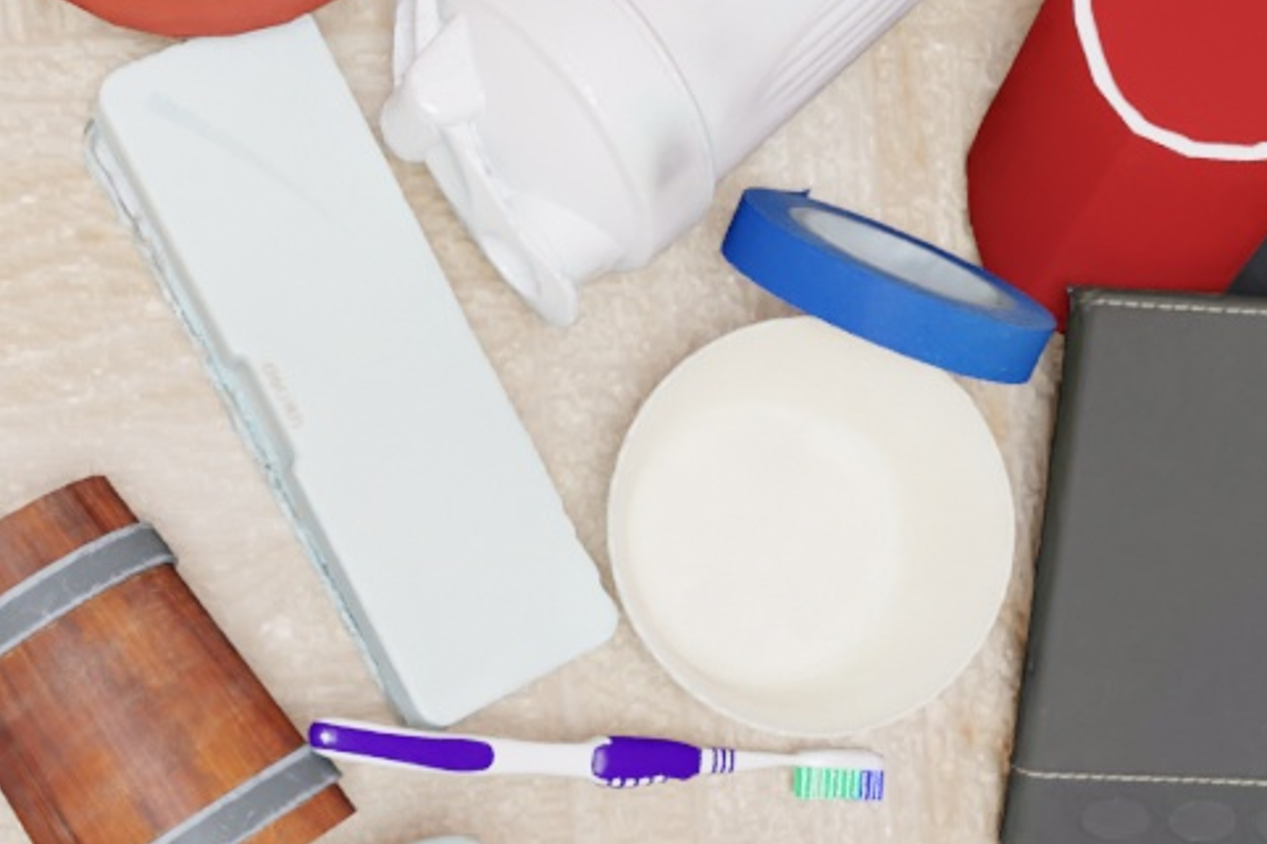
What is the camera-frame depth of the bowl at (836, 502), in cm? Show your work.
Opposite edges: (810, 317), (810, 740)
Actual size across the view ~ 12.0 cm
Size in the image = 740 - 317 = 423 px
Focal length ~ 2410 px
Depth = focal length * actual size / size in the image = 2410 * 12.0 / 423 = 68.4 cm
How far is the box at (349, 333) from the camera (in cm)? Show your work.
Opposite edges: (177, 43), (516, 693)
Actual size across the view ~ 20.3 cm
Size in the image = sqrt((516 - 177)**2 + (693 - 43)**2) = 733 px
Depth = focal length * actual size / size in the image = 2410 * 20.3 / 733 = 66.7 cm
